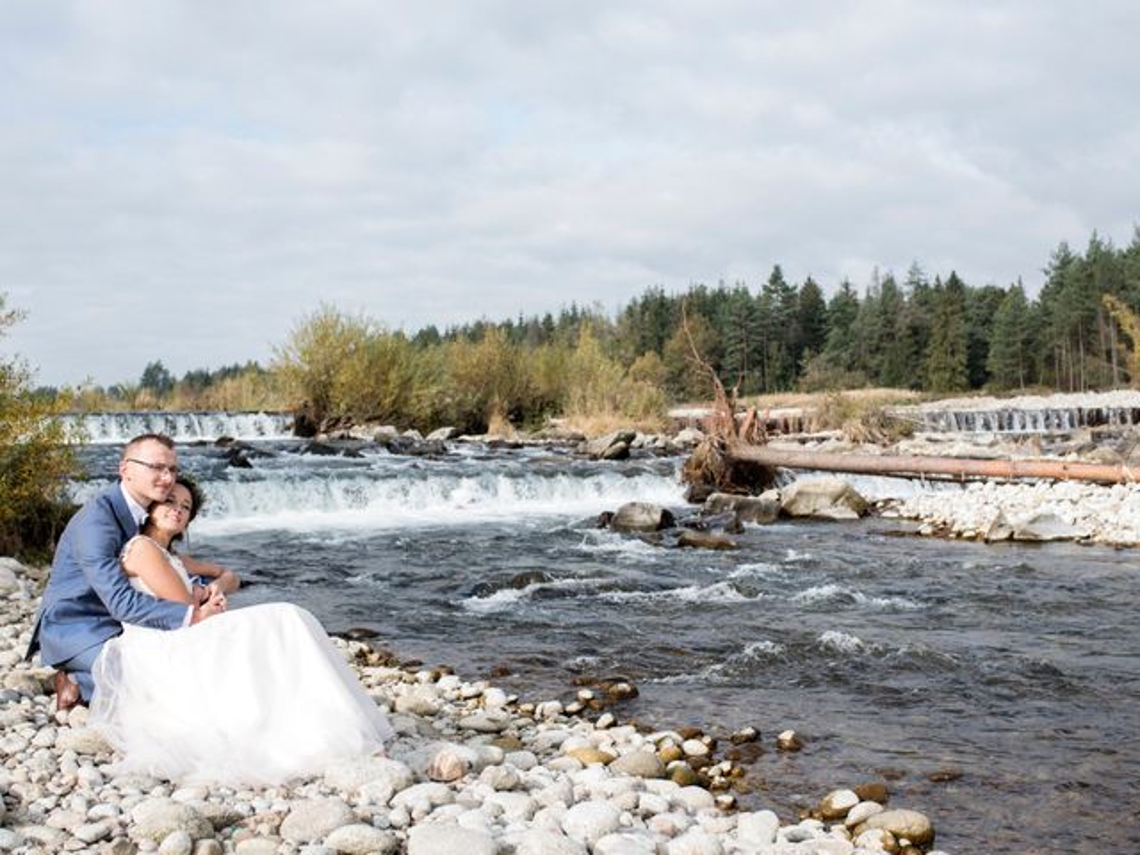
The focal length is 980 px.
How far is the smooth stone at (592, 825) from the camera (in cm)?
362.5
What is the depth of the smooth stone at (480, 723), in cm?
510.2
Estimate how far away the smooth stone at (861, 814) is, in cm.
408.2
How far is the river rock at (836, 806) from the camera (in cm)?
420.3
